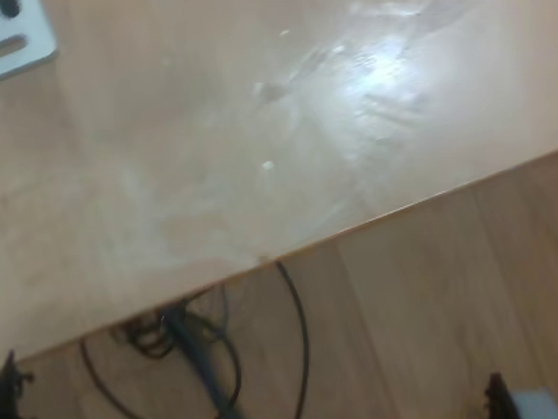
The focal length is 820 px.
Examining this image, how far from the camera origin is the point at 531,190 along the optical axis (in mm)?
1231

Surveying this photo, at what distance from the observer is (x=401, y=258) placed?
1.225 meters

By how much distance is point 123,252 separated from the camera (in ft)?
1.144

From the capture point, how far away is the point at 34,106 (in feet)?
1.136

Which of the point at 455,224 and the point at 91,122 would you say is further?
the point at 455,224

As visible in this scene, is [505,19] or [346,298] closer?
[505,19]

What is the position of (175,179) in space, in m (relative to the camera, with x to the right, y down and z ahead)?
(-0.044, -0.013, 0.349)

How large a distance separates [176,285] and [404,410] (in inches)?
37.44

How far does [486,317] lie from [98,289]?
0.973 meters

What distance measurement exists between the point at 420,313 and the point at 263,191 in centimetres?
91.9

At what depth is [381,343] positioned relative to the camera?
122.9cm

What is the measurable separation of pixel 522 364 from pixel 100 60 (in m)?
1.034

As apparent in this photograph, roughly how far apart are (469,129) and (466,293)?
91.5 cm

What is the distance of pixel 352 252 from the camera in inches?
48.07

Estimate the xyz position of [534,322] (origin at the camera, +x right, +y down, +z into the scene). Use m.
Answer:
(0.376, 0.165, 1.238)

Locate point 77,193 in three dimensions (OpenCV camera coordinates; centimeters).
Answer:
(-8.5, -0.7, 34.8)

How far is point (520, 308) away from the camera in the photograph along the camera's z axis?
1236 mm

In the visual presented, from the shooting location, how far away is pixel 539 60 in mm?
350

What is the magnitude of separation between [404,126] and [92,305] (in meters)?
0.152

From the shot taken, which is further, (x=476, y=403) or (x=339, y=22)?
(x=476, y=403)

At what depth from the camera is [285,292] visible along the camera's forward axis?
1219 mm
